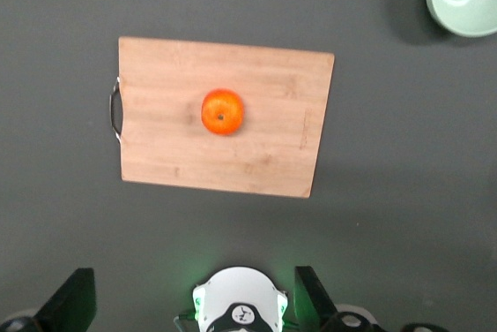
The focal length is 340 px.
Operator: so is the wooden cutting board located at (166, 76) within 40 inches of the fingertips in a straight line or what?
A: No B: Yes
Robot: B
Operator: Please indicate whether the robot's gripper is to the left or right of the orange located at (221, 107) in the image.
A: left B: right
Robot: A
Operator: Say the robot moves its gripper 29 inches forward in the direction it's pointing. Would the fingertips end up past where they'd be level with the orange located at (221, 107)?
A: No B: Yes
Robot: B
